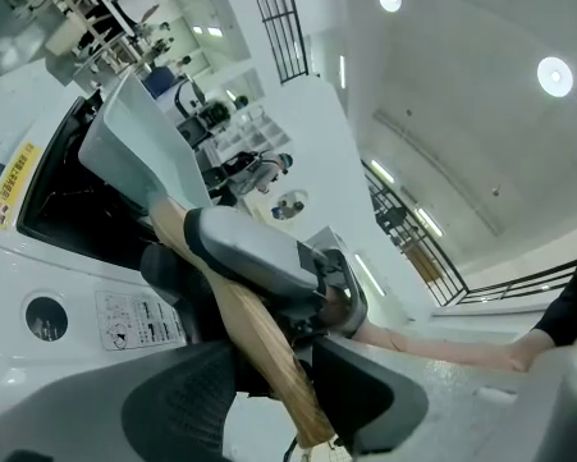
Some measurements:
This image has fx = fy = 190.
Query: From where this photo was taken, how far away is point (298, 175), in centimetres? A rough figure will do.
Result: I'd say 297 cm.
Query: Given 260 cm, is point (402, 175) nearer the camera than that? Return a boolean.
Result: False
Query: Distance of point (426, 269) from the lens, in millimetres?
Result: Around 3585 mm.
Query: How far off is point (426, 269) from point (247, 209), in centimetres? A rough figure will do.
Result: Best guess: 377 cm.
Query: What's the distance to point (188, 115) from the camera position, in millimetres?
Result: Close to 2851 mm.
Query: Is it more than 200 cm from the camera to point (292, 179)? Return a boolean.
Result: True
